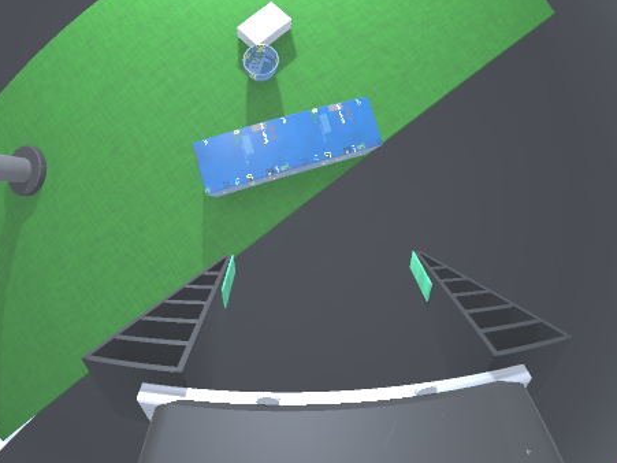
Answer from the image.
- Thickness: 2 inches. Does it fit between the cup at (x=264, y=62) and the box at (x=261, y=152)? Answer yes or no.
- yes
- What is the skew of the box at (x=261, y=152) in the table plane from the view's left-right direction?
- 16 degrees
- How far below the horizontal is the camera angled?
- 82 degrees
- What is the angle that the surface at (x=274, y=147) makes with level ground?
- 0 degrees
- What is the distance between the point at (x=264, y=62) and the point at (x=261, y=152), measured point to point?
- 7 inches
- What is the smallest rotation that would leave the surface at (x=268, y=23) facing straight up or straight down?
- 1 degree
